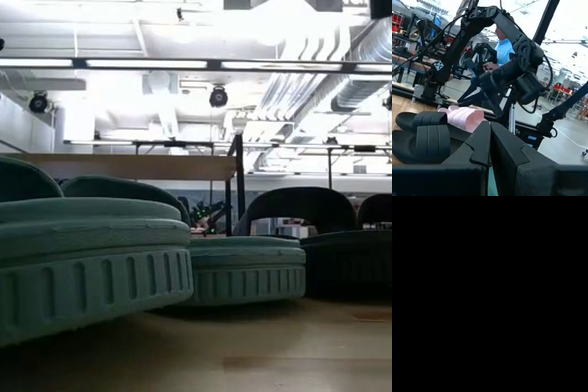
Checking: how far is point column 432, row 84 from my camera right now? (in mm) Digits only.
749
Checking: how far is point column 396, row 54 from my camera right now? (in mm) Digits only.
1648
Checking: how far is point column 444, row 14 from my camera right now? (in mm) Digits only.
3651
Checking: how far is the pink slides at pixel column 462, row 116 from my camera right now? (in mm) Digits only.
594
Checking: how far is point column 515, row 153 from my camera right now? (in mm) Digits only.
67
